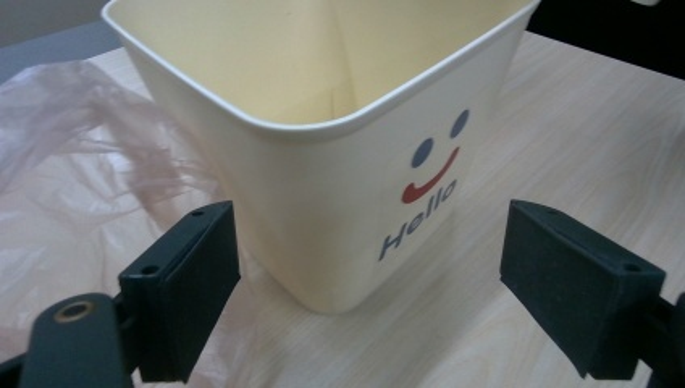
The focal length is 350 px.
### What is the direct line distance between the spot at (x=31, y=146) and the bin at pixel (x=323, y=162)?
83 mm

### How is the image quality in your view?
The picture is a little soft and grainy, but it's bright enough to see clearly.

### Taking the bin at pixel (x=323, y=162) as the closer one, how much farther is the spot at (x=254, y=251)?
111 mm

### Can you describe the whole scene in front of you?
A cream, open-topped container sits on a pale wood-grain surface, with a smiling face and the word "Hello" on its side. A thin, crumpled, see-through plastic bag lies to its left. My two dark gripper fingers reach in from the left and right edges, and the top right corner of the view is dark.

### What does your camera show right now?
A cream-coloured bin printed with a smiley face and the word "Hello" stands on a light wood-grain surface beside a crumpled translucent plastic bag, with my dark gripper fingers in front.

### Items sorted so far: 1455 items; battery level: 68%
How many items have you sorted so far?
1455 items

